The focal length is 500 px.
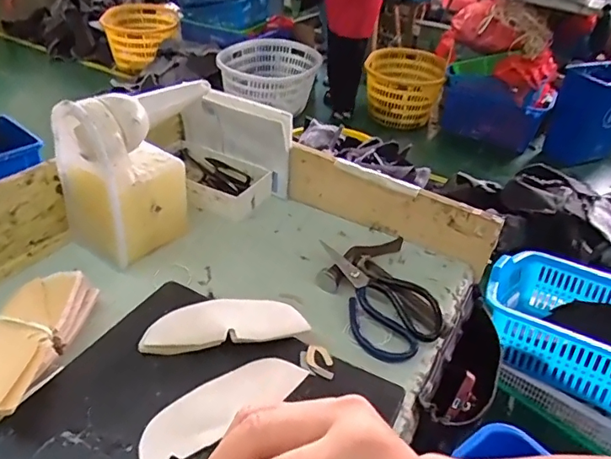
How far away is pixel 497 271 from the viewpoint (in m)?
1.362

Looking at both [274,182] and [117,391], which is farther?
[274,182]

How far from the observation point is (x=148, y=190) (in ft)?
2.048

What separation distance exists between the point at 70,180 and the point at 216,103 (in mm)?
239

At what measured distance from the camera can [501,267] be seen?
1.352 meters

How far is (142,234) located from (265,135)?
238 mm

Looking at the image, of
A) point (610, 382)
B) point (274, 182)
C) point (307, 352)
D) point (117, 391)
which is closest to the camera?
point (117, 391)

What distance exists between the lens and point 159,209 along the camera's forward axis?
0.654 metres

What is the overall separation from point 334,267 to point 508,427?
450 millimetres

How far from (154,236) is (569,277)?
1.201 m

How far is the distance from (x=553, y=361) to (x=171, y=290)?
0.969 metres

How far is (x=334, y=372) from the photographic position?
50.2cm

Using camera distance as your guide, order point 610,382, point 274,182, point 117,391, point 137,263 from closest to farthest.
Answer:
point 117,391, point 137,263, point 274,182, point 610,382

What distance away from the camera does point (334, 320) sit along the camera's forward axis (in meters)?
0.600

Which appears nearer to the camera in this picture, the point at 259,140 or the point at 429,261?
the point at 429,261

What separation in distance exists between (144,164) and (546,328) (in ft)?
3.177

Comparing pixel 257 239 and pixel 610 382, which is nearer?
pixel 257 239

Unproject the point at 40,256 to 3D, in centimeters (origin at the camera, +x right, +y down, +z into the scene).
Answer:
(-35.1, 3.5, 66.3)

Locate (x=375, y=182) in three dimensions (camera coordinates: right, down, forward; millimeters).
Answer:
(99, -66, 703)

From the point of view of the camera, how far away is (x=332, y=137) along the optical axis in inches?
75.36

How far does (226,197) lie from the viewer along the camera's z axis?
2.408 ft

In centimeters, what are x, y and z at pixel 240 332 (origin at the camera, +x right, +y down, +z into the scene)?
(-6.7, 10.6, 51.4)

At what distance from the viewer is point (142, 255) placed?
0.651 metres
